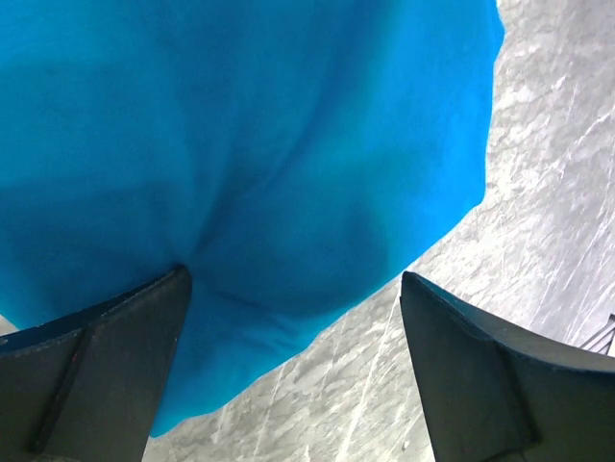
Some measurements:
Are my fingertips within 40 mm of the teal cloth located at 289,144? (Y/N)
N

